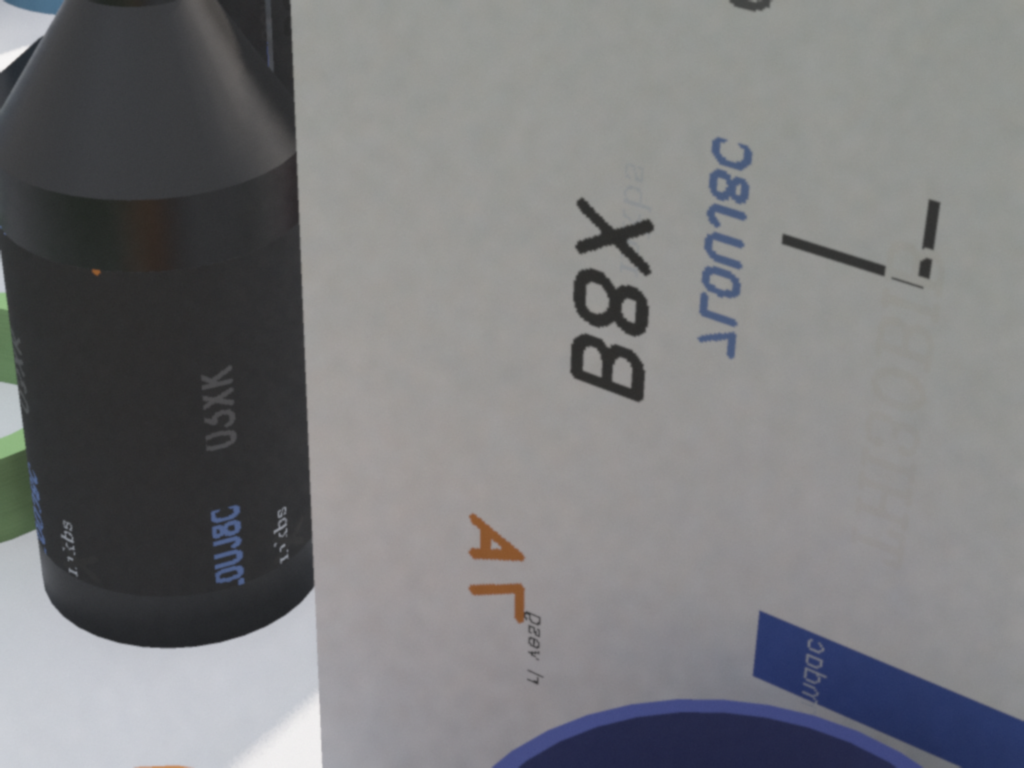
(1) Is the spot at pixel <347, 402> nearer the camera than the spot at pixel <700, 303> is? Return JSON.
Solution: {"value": false}
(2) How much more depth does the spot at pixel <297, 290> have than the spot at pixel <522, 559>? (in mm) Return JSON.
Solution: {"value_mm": 89}
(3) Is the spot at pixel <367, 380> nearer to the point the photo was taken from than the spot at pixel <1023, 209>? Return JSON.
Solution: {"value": false}
